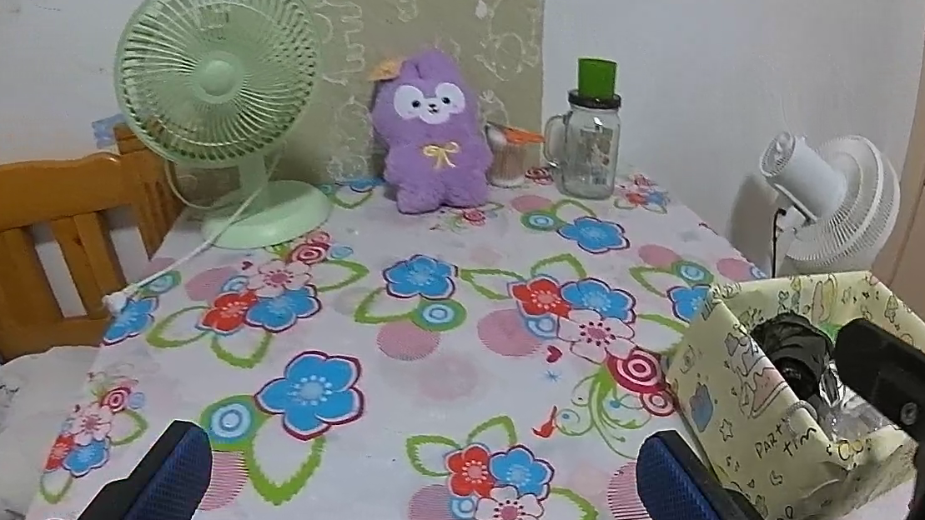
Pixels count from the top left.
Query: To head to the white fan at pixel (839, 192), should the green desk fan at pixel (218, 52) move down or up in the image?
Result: down
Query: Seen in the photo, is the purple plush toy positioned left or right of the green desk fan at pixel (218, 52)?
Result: right
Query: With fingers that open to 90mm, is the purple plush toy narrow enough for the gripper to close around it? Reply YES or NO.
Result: NO
